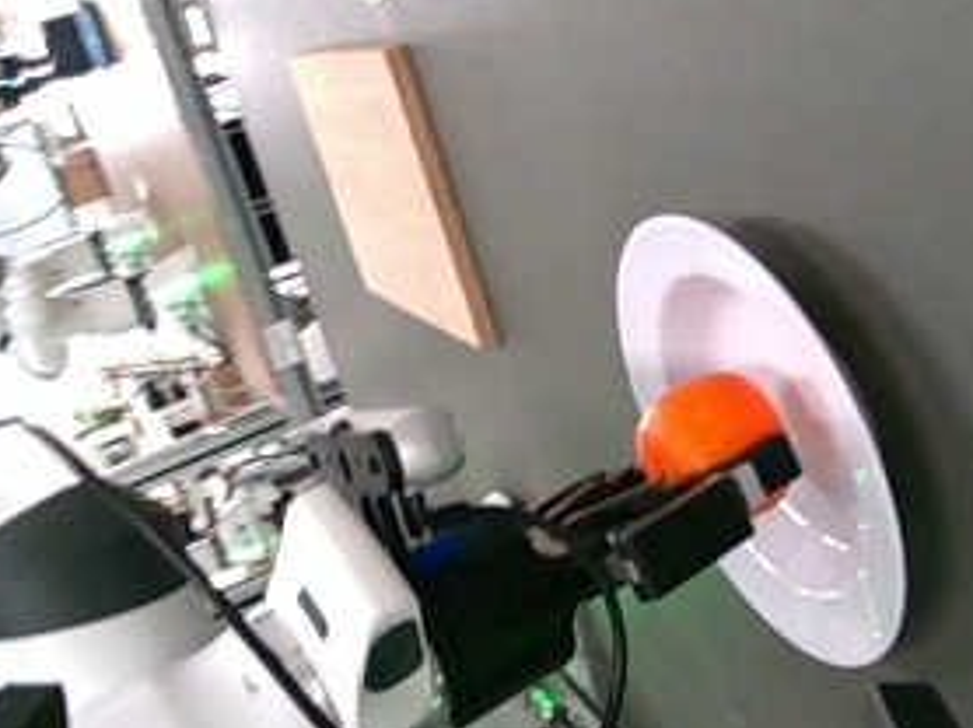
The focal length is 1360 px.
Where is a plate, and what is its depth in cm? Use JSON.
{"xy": [705, 306], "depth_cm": 64.0}
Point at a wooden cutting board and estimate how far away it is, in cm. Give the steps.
Location: (369, 124)
Edges: (346, 51), (435, 327)
Span in the image = sqrt((435 - 346)^2 + (327 - 51)^2) = 290 px
Actual span: about 23.1 cm
Depth = focal length * actual span / span in the image = 1360 * 23.1 / 290 = 108.3 cm
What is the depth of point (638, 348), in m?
0.69
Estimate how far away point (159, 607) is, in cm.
52.1
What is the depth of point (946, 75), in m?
0.45
